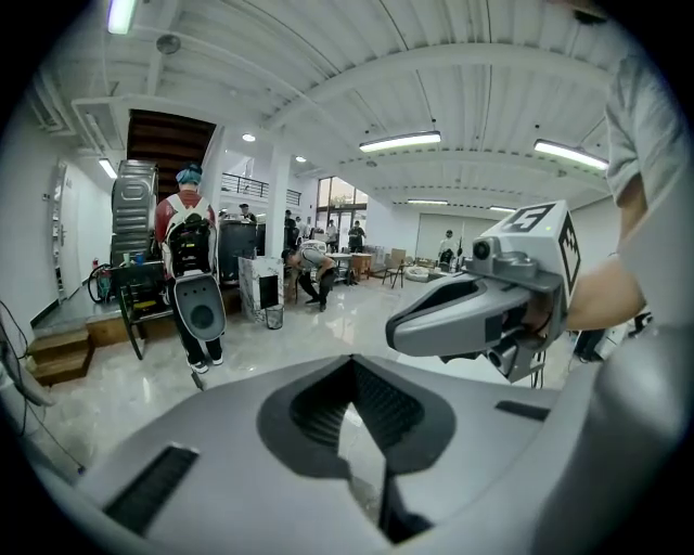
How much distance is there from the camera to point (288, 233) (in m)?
3.074

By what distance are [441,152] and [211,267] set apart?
3560 millimetres

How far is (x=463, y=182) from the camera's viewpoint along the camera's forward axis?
125.82 inches

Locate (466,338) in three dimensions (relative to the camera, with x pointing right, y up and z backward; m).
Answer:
(0.077, -0.040, -0.089)

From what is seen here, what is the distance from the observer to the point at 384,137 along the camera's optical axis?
2149 mm

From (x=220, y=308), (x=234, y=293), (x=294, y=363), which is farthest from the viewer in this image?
(x=234, y=293)

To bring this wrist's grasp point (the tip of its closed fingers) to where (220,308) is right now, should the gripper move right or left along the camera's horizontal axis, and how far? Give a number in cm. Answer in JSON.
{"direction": "left", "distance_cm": 92.0}

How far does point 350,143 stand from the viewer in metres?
2.442

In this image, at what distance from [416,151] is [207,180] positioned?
11.324ft

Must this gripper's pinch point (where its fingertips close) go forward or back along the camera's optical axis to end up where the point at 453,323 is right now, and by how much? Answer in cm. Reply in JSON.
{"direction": "back", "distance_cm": 2.0}

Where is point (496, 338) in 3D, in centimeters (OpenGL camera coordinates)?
(10.1, -4.2, -8.5)

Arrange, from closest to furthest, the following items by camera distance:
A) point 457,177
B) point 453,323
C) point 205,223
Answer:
point 453,323 → point 205,223 → point 457,177

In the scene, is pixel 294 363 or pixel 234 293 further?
pixel 234 293

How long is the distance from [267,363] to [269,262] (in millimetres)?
1189

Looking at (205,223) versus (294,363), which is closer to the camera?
(205,223)

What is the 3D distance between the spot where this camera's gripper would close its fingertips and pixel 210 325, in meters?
1.299

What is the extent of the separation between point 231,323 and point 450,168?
15.452 feet

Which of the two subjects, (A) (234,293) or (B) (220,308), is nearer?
(B) (220,308)

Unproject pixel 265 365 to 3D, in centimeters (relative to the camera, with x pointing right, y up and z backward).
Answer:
(-72.5, -77.8, -123.6)

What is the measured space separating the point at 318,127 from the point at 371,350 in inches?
126.49

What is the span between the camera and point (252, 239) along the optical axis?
2.351 m

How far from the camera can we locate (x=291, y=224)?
311.5 cm

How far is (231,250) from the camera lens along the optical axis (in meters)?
2.105

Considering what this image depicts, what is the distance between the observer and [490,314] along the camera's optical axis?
85mm

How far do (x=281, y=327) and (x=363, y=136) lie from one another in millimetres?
3146

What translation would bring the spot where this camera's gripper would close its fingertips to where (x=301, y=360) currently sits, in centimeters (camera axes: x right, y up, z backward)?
(-43.3, -71.7, -127.1)

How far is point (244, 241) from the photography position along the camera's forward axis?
2.243 meters
